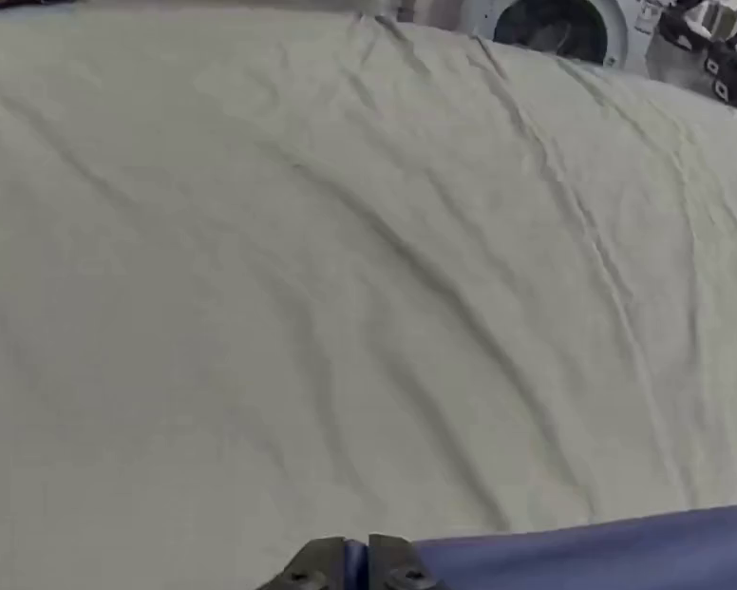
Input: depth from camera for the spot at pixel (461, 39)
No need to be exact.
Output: 0.85m from the camera.
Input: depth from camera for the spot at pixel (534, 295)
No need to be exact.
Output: 0.36m from the camera.
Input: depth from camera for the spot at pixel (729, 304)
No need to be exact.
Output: 0.41m from the camera.
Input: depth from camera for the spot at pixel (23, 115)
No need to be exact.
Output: 0.40m from the camera.
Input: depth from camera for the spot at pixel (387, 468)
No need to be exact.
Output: 0.24m from the camera.
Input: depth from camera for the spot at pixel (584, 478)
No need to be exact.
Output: 0.26m from the camera.
